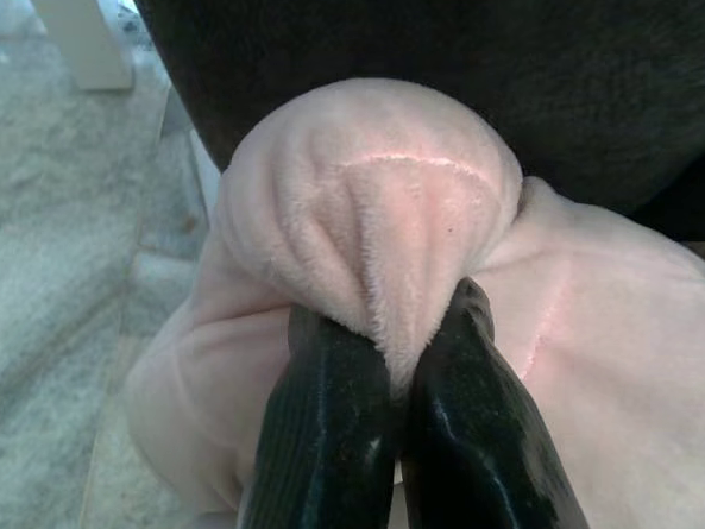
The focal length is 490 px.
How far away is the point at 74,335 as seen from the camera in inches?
15.58

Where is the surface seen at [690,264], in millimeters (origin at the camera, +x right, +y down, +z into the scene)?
(89, 0, 125)

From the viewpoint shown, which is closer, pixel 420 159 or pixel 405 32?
pixel 420 159

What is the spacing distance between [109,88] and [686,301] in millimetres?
517

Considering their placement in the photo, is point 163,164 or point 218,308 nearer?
point 218,308

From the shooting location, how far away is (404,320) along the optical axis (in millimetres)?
63

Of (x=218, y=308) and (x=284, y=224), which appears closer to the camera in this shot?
(x=284, y=224)

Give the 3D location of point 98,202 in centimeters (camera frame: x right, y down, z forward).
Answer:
(-23.1, -5.6, 43.3)

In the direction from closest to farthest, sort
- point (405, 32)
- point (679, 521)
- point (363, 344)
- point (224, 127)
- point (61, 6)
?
1. point (363, 344)
2. point (679, 521)
3. point (405, 32)
4. point (224, 127)
5. point (61, 6)

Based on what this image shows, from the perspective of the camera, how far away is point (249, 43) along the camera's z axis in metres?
0.13

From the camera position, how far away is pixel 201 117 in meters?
0.17

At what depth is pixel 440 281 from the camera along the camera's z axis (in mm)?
67

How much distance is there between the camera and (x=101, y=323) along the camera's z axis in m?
0.40

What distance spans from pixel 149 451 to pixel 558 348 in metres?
0.11

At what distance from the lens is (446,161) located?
7.3 centimetres

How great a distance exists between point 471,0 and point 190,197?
1.267 ft

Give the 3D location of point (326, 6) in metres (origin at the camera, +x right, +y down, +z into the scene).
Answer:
(-0.006, -0.063, 0.115)

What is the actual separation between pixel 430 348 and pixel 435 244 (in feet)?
0.05

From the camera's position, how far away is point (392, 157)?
0.07 meters

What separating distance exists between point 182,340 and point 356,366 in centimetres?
7.7

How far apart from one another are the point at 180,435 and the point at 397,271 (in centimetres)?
8.7

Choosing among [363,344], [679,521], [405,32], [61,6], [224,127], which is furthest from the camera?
[61,6]

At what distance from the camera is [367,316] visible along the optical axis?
0.06m
